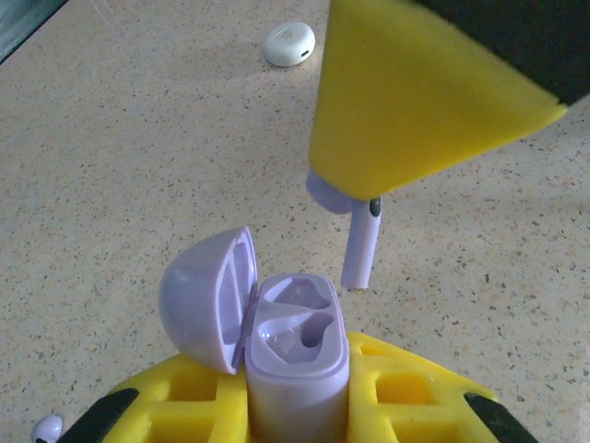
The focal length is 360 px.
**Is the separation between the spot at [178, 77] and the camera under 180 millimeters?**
no

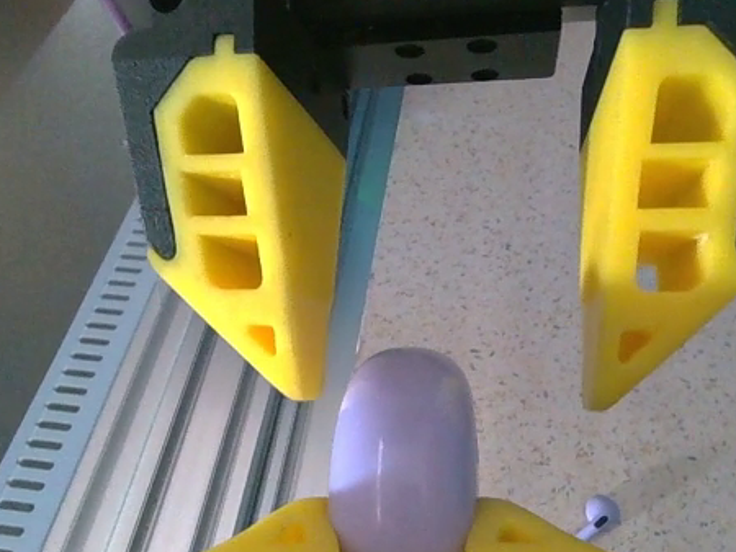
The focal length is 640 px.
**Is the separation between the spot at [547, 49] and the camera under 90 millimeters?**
no

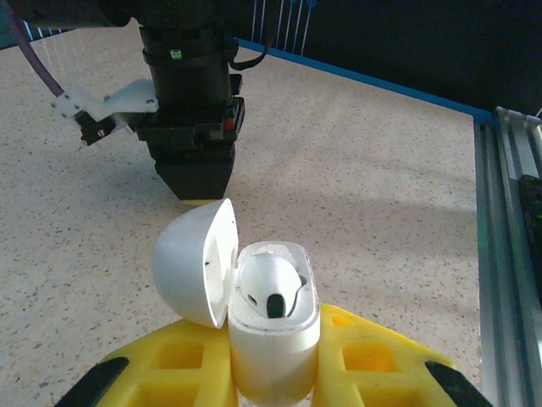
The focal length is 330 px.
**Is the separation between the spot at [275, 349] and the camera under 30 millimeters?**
no

